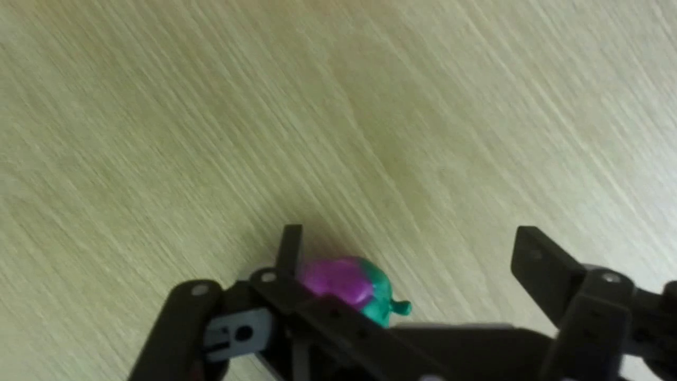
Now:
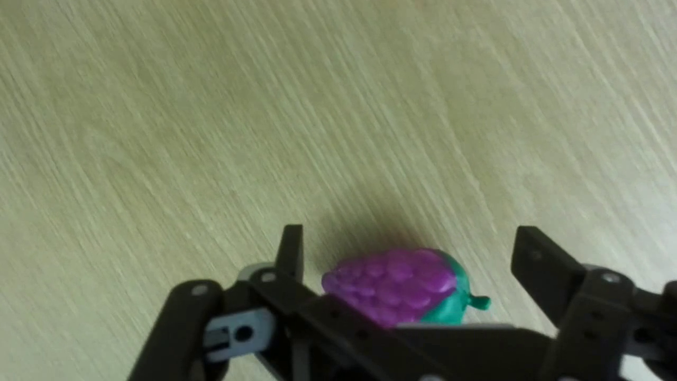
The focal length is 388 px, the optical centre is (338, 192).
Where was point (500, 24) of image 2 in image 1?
[393, 17]
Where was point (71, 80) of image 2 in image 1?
out of view
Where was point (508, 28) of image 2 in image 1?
[402, 21]
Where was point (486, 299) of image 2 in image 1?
[407, 304]
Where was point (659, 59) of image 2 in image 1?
[553, 38]
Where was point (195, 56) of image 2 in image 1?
[88, 80]
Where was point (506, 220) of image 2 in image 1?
[427, 218]
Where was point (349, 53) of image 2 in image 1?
[246, 62]
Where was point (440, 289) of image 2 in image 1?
[358, 298]
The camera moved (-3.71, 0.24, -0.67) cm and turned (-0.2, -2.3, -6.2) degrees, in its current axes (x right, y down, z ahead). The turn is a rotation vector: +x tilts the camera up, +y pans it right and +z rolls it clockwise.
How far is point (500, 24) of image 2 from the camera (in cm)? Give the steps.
Match in image 1: (393, 17)
Lens distortion: small
Corrected for the turn = (393, 17) rotated by (0.2, 2.3, 6.2) degrees = (428, 22)
Parallax in x = 428 - 500 = -72 px
Pixels from centre = 428 - 338 = 90 px
Depth = (focal length * move right - pixels from centre * move ahead) / parallax = (388 * (-3.71) - 90 * (-0.67)) / (-72) = (-1439.48 - (-60.3)) / (-72) = -1379.18 / (-72) = 19.2 cm
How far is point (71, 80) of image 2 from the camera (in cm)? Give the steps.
Match in image 1: out of view, so can't triangulate
Estimated depth ≈ 23.1 cm
